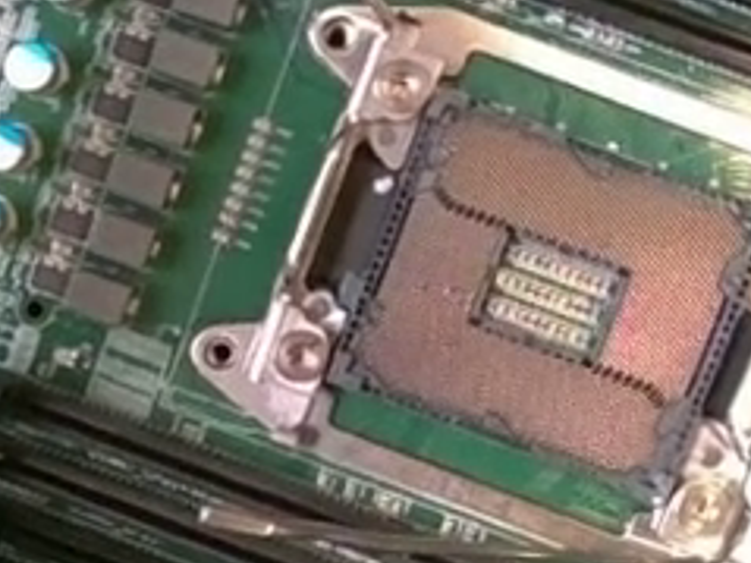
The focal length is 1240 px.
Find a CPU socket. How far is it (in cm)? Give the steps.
Pixel: (554, 281)
Edge pixels: (475, 516), (640, 77)
Apparent span = sqrt((640 - 475)^2 + (516 - 77)^2) = 469 px
Real span ≈ 7.7 cm
Distance from the camera = focal length * real span / apparent span = 1240 * 7.7 / 469 = 20.4 cm
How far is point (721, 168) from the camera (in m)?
0.200
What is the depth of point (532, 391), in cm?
20.3
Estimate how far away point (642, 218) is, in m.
0.200
